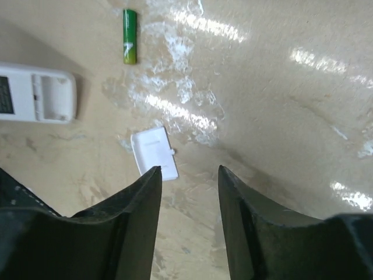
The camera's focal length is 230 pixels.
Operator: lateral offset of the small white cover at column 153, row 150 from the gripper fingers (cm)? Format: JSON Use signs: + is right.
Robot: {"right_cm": -3.4}
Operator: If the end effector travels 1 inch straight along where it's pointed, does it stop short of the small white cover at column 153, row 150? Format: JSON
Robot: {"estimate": true}
